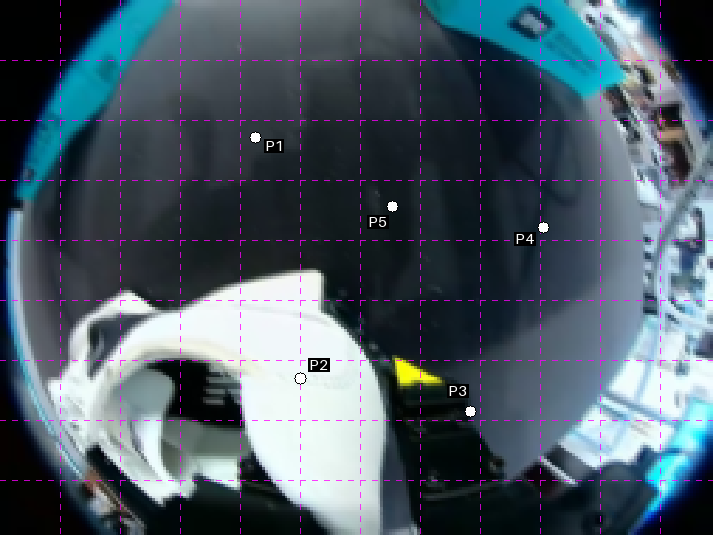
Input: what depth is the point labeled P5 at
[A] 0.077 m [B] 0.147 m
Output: B
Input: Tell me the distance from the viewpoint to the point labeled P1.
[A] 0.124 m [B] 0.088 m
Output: A
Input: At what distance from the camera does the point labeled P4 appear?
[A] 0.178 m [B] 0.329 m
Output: A
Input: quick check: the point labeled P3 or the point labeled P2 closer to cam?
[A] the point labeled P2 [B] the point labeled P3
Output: A
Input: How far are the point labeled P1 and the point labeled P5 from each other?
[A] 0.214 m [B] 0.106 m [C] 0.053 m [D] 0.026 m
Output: B
